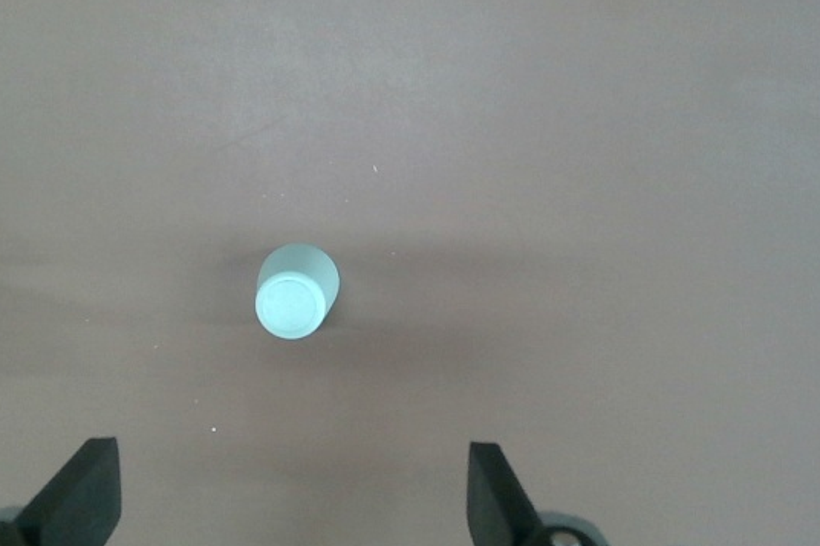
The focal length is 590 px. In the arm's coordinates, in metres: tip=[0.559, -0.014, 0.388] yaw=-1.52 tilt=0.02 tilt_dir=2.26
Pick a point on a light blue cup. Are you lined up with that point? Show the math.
Light blue cup: at (299, 276)
Spot straight below the gripper: (331, 249)
Offset right in the image ≈ -0.024 m
Offset up in the image ≈ -0.009 m
Image right, in the arm's axes = (cos(yaw), sin(yaw)) = (cos(-1.52), sin(-1.52)) = (0.051, -0.999)
Image up, in the arm's axes = (-sin(yaw), cos(yaw)) = (0.999, 0.051)
Move = offset right × image right + offset up × image up = -0.024 × (0.051, -0.999) + (-0.009) × (0.999, 0.051) = (-0.010, 0.024) m
New position = tip + move = (0.559, -0.014) + (-0.010, 0.024) = (0.549, 0.010) m
Length of the move = √((-0.010)² + 0.024²) = 0.026 m
Lined up (within 0.02 m)? 0.026 ≥ 0.02, so no
